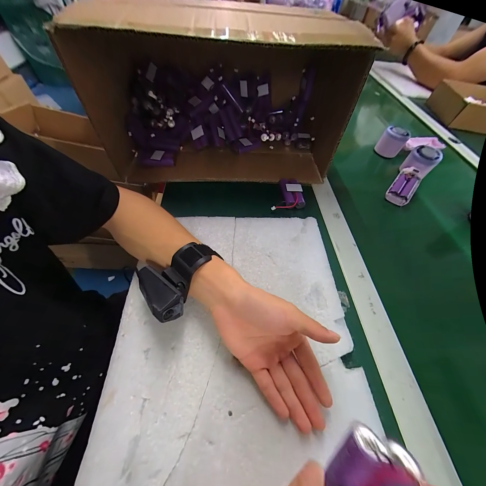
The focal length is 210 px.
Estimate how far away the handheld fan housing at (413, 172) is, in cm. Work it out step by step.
Opposite edges: (432, 147), (389, 202)
Real span ≈ 14.9 cm
Span in the image = √((432 - 389)² + (202 - 147)²) = 70 px
Depth = focal length × real span / span in the image = 210 × 14.9 / 70 = 44.7 cm
